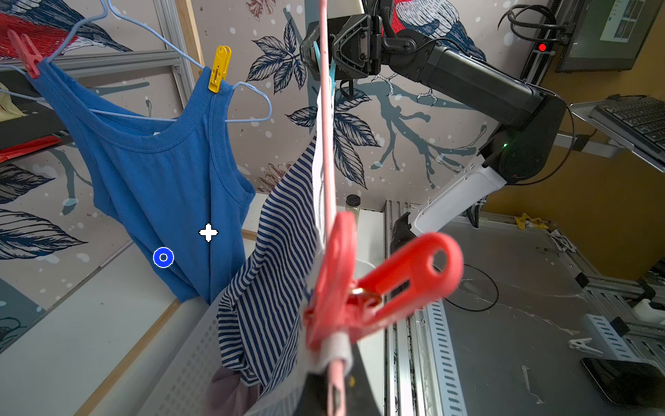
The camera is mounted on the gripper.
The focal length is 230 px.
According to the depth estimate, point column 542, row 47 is 22.0 inches from the camera.
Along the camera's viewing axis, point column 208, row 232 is 16.5 inches out.
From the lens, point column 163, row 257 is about 17.7 inches away.
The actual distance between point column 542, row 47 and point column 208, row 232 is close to 33.1 inches.
